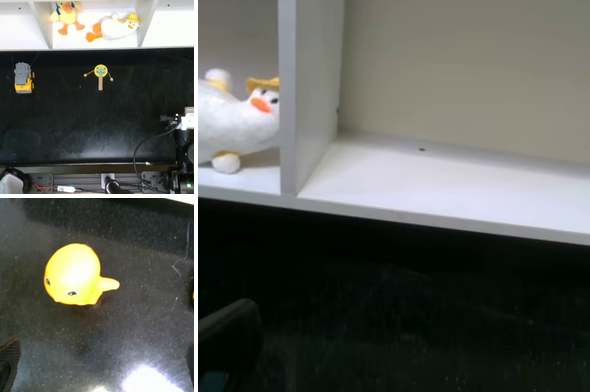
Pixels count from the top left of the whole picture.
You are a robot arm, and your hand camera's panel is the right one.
how far forward must the claw go to be level with the plush duck @ (205, 121)
[cm] Answer: Approximately 21.0 cm
Where does the plush duck @ (205, 121) sit laterally compared with the fingertips, in cm? Answer: Left: 19.0 cm
